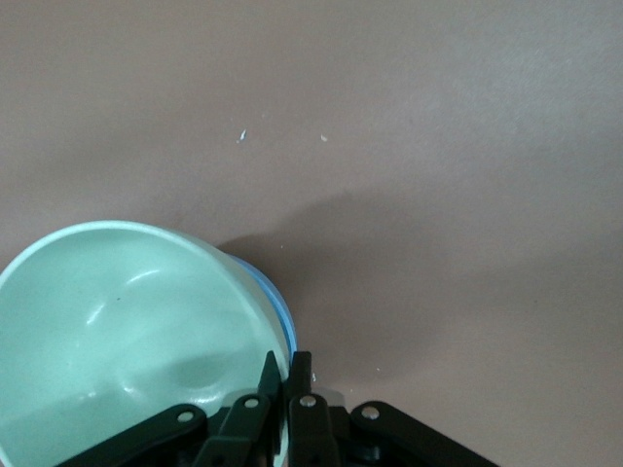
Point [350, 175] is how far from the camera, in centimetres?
The depth is 25.3 cm.
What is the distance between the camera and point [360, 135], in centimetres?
It's about 24.9 cm away.
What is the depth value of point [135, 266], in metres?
Roughly 0.190 m.
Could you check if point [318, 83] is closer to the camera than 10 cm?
no
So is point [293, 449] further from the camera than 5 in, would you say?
no
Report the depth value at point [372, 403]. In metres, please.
I'd estimate 0.112 m.
